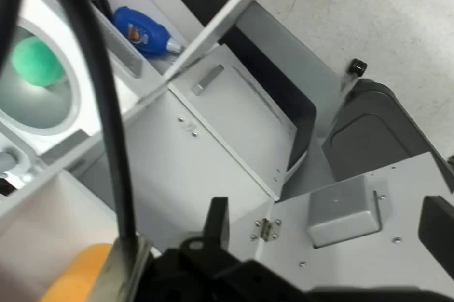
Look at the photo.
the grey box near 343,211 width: 86 millimeters.
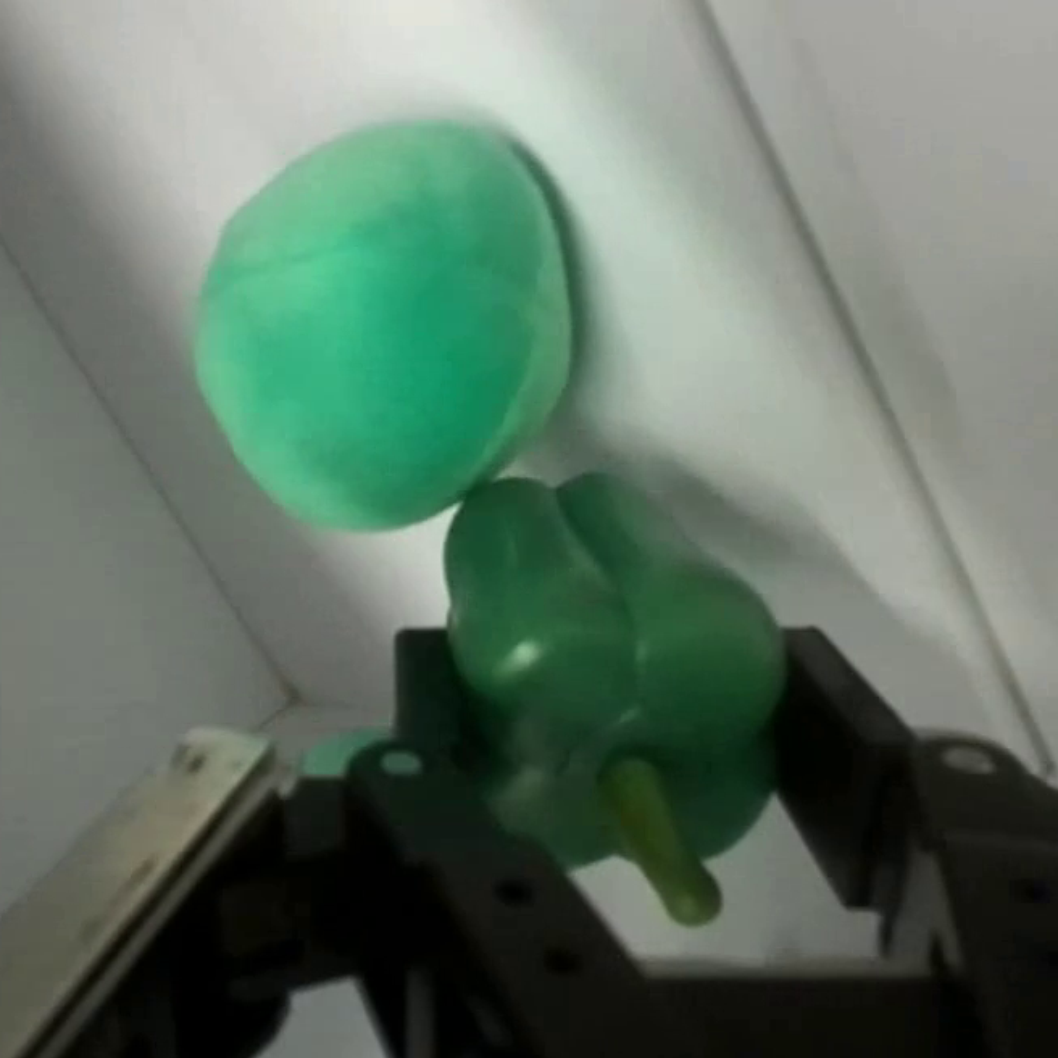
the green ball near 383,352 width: 62 millimeters.
